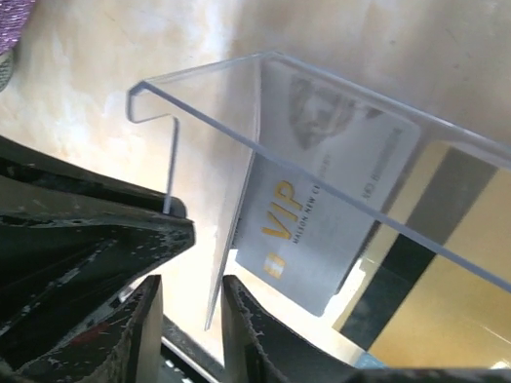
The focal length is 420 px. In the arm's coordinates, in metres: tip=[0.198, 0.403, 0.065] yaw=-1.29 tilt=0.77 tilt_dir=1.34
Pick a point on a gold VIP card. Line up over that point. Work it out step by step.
Gold VIP card: pixel (301, 233)
Going straight down, the gripper lands at: (257, 235)
Gap right in the picture ≈ 0.020 m
Gap up in the picture ≈ 0.010 m
Picture right, in the arm's axes = (cos(yaw), sin(yaw)) = (cos(-1.29), sin(-1.29)) = (0.277, -0.961)
Picture up, in the arm's axes = (-sin(yaw), cos(yaw)) = (0.961, 0.277)
Move = gap right · picture right + gap up · picture up = 0.020 · (0.277, -0.961) + 0.010 · (0.961, 0.277) = (0.015, -0.016) m
New position = tip + move = (0.198, 0.403) + (0.015, -0.016) = (0.213, 0.387) m
Distance to move = √(0.015² + (-0.016)²) = 0.022 m
Already lined up (within 0.02 m)? 0.022 ≥ 0.02, so no
